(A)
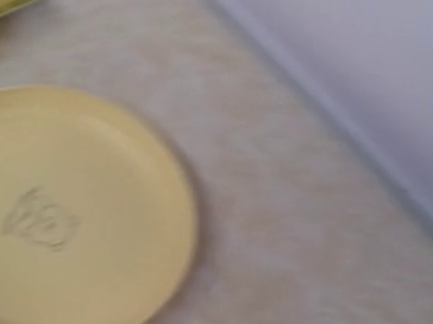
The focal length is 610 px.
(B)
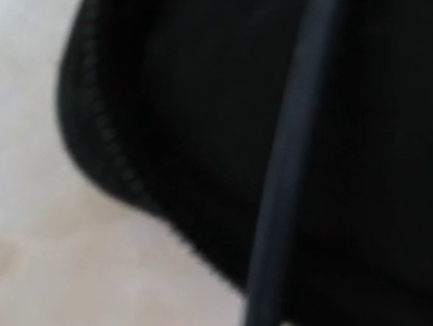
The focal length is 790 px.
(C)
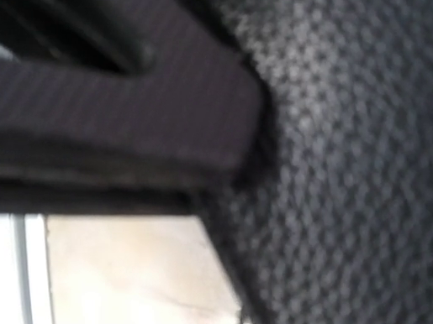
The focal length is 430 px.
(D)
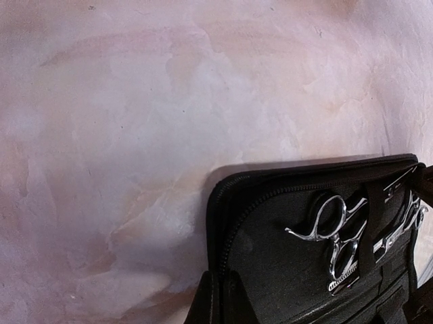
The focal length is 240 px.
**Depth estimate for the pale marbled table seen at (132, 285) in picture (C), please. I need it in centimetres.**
That's 11.8 cm.

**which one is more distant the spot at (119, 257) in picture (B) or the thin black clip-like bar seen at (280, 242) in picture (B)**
Farther: the spot at (119, 257) in picture (B)

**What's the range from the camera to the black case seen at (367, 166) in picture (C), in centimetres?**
I'd say 5.3 cm.

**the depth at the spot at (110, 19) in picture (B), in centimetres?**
It's about 9.5 cm away.

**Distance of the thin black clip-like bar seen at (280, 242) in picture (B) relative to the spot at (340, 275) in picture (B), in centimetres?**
Just about 2.4 cm.

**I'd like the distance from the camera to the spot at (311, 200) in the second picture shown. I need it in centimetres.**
About 10.3 cm.

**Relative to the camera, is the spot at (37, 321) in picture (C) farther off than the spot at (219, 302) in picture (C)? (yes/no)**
Yes

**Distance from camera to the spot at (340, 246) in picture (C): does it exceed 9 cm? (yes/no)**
No

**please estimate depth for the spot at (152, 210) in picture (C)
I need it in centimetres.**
The depth is 6.1 cm.

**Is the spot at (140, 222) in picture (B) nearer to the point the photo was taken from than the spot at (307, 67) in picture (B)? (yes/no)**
No

